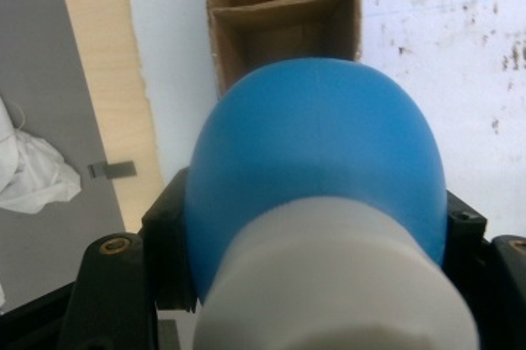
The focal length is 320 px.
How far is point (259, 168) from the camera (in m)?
0.079
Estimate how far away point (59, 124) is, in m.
1.148
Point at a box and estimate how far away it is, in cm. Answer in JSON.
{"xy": [276, 38], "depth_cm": 35.6}
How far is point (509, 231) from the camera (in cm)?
41.2
